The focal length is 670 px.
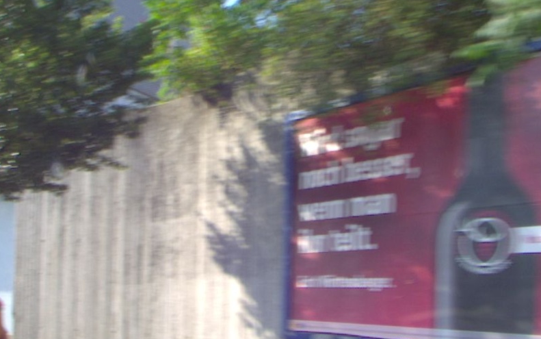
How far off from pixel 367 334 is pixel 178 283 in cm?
401

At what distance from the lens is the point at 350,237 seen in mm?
7756

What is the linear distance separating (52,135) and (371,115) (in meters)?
3.59

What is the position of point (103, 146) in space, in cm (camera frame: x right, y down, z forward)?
(-197, -26, 791)

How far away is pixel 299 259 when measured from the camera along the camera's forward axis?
8362 millimetres

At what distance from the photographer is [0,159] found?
8183 millimetres

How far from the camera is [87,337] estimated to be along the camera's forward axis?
11.4 meters

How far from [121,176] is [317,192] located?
4547mm

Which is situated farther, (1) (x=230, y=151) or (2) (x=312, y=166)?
(1) (x=230, y=151)

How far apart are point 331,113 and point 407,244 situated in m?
1.53

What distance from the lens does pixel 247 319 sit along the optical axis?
9066 millimetres

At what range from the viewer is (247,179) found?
31.1 ft

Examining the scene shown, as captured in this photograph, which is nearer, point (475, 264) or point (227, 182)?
point (475, 264)

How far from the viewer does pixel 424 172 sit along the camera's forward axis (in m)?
7.16

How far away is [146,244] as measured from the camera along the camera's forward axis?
11.1 meters

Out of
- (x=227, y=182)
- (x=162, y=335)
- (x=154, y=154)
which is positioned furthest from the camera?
(x=154, y=154)

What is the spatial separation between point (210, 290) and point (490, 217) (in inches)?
180

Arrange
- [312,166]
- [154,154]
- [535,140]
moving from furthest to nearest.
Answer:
1. [154,154]
2. [312,166]
3. [535,140]

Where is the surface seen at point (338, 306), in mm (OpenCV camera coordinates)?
(779, 1522, 7765)

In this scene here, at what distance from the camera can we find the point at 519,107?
21.3ft

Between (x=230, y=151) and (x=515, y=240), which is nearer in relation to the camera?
(x=515, y=240)

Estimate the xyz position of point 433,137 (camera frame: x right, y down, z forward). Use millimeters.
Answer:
(1638, -287, 7120)

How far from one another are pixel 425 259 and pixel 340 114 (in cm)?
170
